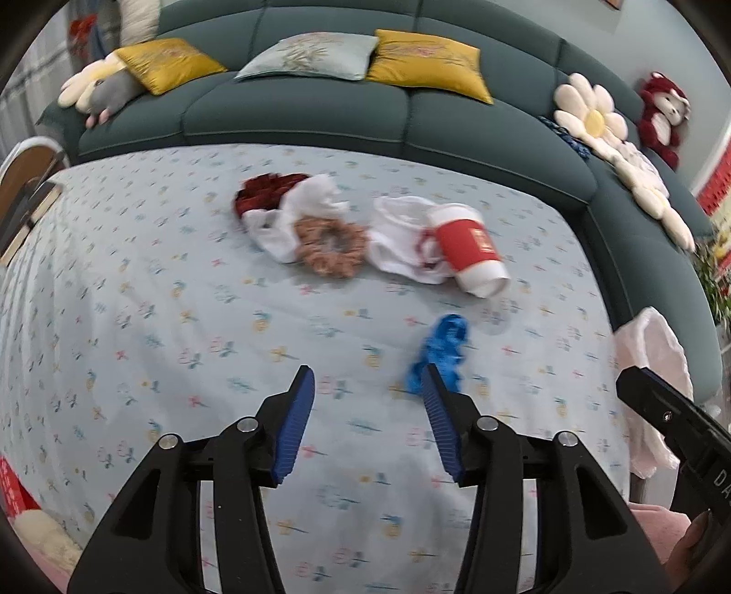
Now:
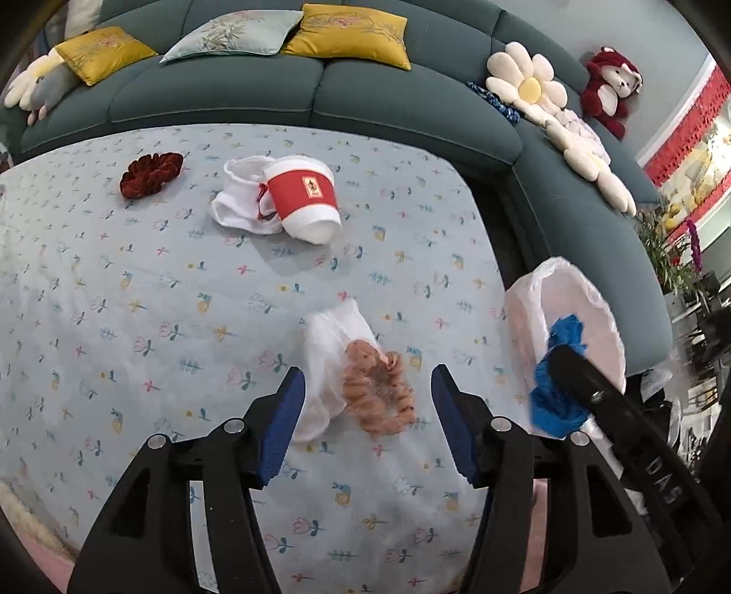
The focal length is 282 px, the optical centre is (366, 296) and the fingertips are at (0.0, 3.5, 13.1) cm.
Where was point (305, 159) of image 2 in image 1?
[466, 207]
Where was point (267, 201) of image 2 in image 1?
[432, 249]
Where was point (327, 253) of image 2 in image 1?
[489, 307]
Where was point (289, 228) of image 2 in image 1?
[464, 282]
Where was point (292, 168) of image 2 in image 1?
[460, 217]
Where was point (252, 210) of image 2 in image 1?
[412, 256]
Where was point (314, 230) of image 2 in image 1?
[486, 285]
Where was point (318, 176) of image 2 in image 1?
[483, 228]
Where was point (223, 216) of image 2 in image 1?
[382, 259]
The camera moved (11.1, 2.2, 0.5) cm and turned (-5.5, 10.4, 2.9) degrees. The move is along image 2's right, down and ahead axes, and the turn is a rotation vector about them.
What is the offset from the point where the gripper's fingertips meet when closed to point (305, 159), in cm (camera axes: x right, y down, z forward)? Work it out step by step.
In image 1: (466, 207)
Lens distortion: too large to triangulate
Estimated depth ~ 26.0 cm
Right of the camera ~ -6.2 cm
Down from the camera ~ -14.1 cm
Offset = (right, down, depth) - fingertips = (-6.2, -14.1, 26.0) - (0.0, 3.5, 13.1) = (-6.2, -17.6, 12.9) cm
Between the fingers? no
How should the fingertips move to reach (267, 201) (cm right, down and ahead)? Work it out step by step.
In image 1: (432, 249)
Lens distortion: too large to triangulate
Estimated depth ~ 25.4 cm
Right of the camera ~ -9.8 cm
Down from the camera ~ -9.4 cm
Offset = (right, down, depth) - fingertips = (-9.8, -9.4, 25.4) - (0.0, 3.5, 13.1) = (-9.8, -12.9, 12.3) cm
Between the fingers? no
